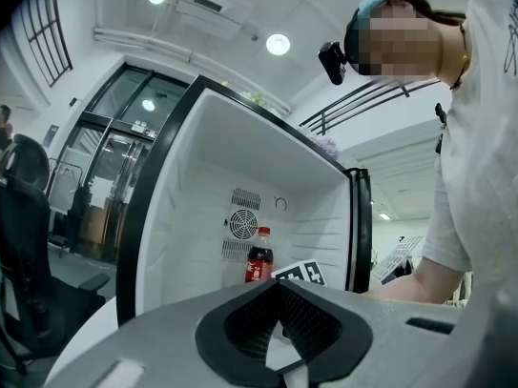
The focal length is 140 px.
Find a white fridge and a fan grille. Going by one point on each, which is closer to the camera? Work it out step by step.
White fridge: at (195, 206), depth ~ 32.3 cm
Fan grille: at (242, 223), depth ~ 38.9 cm
Compare the depths: 32.3 < 38.9
Closer: white fridge
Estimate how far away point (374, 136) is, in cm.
167.4
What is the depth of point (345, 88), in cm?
216.1
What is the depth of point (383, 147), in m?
1.792
